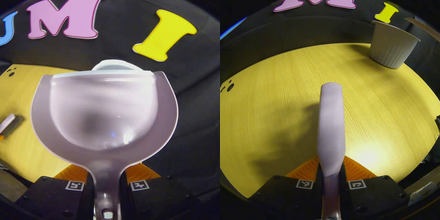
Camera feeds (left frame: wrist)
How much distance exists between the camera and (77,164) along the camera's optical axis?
99mm

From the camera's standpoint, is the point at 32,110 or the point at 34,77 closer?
the point at 32,110

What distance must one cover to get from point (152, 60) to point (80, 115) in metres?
0.392

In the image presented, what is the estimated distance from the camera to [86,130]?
0.154m

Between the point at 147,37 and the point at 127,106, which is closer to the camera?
the point at 127,106

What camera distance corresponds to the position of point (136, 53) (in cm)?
35.4

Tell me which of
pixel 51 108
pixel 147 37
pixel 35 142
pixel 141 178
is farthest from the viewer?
pixel 35 142

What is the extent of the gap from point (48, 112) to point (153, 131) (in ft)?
0.539

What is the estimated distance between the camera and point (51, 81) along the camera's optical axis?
156mm

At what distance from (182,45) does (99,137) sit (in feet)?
1.386

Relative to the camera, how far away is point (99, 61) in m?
0.445

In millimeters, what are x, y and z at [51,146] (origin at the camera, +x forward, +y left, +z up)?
(106, 70, -51)

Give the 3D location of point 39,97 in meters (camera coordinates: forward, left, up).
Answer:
(0.134, 0.108, 0.022)

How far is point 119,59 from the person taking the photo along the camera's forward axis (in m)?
0.405

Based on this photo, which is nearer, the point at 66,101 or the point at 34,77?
the point at 66,101

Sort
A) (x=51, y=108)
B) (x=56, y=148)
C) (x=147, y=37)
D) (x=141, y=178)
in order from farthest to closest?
(x=147, y=37), (x=51, y=108), (x=56, y=148), (x=141, y=178)

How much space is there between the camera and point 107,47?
350mm

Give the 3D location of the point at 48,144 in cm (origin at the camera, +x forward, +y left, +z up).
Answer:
(10.5, 7.4, -4.8)

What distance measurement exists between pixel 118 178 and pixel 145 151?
0.173 ft

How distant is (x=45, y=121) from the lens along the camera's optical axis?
0.134 m

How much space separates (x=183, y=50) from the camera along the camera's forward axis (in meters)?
0.260

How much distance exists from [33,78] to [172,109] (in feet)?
2.228

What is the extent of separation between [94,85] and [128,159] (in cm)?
13.1
